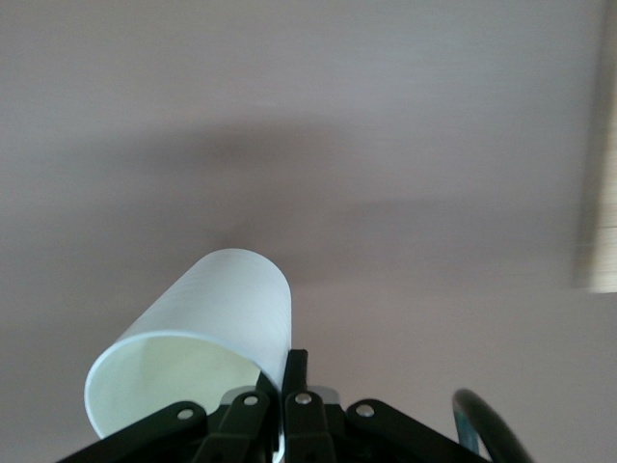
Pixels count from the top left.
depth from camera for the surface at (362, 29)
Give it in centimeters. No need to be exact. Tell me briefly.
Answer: 25 cm or so.
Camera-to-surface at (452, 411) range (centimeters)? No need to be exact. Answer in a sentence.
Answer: It's about 34 cm away.
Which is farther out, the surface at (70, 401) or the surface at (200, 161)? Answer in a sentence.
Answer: My answer is the surface at (70, 401).
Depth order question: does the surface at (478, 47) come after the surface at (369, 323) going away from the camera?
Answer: No.
